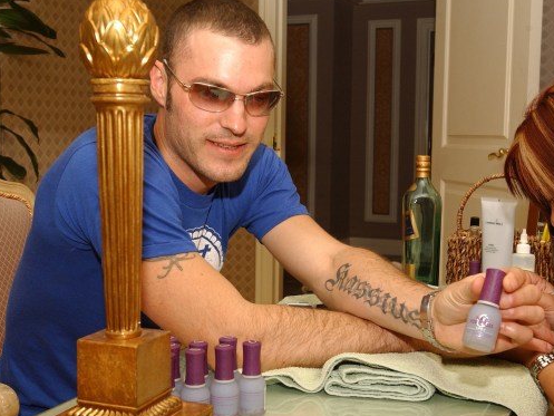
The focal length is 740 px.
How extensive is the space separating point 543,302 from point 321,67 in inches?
285

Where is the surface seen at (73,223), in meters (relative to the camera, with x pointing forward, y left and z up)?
(1.27, 0.35, -0.03)

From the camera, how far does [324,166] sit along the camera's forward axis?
8.37m

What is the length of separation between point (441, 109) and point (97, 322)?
2.85 meters

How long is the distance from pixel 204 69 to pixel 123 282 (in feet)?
2.44

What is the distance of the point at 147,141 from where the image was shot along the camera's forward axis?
1.42 meters

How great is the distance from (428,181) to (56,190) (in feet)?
3.27

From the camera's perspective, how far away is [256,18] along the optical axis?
1408 mm

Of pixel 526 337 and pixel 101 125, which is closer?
pixel 101 125

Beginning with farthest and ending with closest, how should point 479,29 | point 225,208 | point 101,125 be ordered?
1. point 479,29
2. point 225,208
3. point 101,125

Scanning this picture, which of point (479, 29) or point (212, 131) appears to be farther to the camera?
point (479, 29)

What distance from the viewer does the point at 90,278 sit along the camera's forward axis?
133cm

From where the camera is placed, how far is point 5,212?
1.71 m

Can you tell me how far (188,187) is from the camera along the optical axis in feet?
4.95

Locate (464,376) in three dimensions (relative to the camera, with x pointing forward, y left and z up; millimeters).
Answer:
(1082, -274, -246)

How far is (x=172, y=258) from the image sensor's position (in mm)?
1181

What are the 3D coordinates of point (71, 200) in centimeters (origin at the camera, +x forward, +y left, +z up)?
(127, 35, 1)

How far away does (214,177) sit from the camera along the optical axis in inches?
56.3

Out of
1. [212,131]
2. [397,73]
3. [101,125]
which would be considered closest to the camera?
[101,125]

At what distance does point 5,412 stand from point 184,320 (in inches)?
15.2

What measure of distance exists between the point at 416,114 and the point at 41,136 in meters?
5.14

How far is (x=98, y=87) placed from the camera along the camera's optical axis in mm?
644
